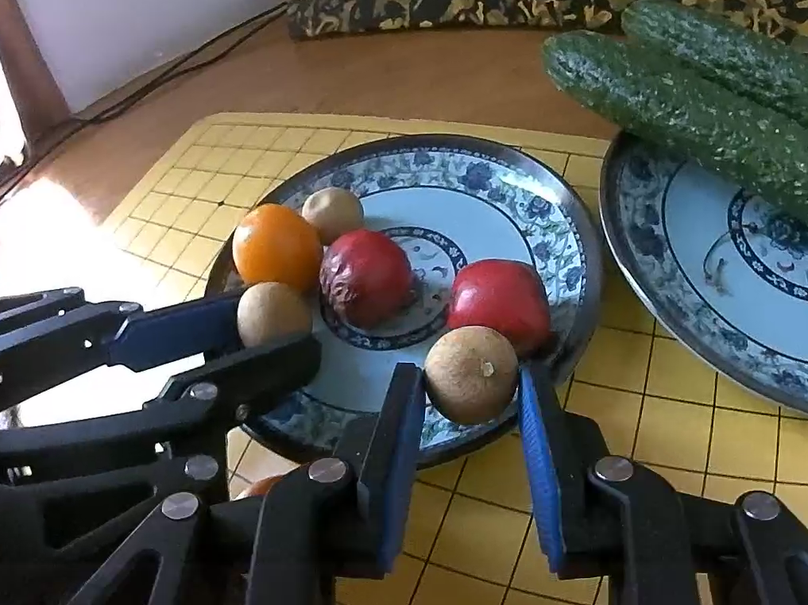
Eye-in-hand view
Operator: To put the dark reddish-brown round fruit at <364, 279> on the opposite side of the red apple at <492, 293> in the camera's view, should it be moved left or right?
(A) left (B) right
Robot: (B) right
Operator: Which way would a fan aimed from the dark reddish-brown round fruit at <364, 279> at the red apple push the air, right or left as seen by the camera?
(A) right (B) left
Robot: (A) right
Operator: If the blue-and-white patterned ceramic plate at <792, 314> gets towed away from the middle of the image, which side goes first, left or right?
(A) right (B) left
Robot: (A) right
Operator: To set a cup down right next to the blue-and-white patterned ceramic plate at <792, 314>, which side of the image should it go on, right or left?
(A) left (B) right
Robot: (B) right
